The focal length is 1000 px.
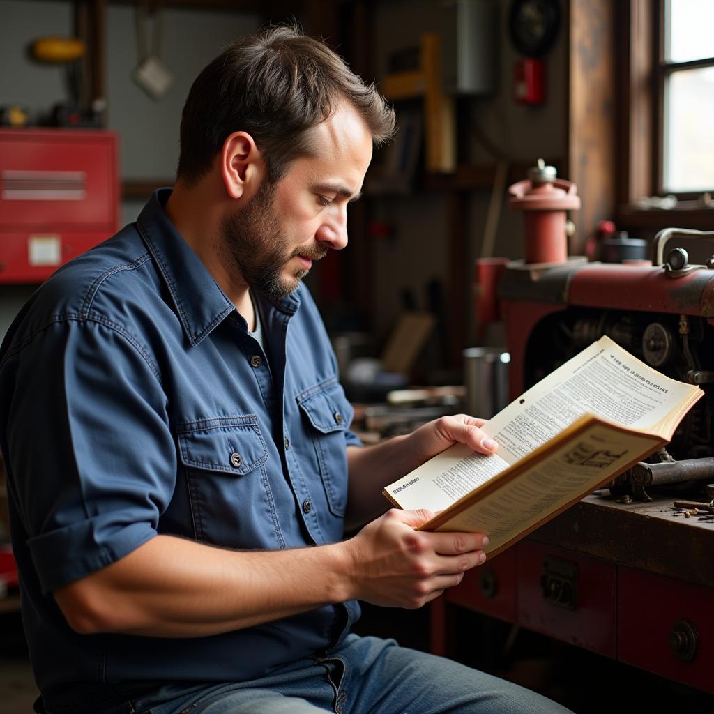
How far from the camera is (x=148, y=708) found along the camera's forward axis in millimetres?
1431

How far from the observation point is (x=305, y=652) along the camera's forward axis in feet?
5.28

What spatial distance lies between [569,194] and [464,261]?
150 cm

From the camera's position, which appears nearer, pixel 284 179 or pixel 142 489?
pixel 142 489

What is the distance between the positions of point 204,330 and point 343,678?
2.01 feet

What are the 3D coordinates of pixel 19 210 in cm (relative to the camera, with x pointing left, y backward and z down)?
(133, -396, -58)

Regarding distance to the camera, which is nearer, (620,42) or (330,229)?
(330,229)

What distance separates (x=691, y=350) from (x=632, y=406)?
302 mm

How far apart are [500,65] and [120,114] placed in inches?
75.4

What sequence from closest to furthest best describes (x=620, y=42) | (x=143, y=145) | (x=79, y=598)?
(x=79, y=598) < (x=620, y=42) < (x=143, y=145)

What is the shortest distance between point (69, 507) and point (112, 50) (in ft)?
12.0

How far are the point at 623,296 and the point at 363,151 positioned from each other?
595mm

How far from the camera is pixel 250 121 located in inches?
62.6

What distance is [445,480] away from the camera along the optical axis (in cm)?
164

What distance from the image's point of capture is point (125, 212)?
462cm

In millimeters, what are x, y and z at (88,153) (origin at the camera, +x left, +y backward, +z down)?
(1092, -4070, -825)

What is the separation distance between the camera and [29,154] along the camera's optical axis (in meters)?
3.96

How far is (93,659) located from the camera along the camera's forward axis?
1.42m

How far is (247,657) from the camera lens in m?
1.51

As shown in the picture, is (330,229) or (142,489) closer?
(142,489)

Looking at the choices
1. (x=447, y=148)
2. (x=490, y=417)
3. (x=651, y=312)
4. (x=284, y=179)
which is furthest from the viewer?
(x=447, y=148)

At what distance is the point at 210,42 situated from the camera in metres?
4.71

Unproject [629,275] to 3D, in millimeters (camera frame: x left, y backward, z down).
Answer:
(-520, -1914, -155)
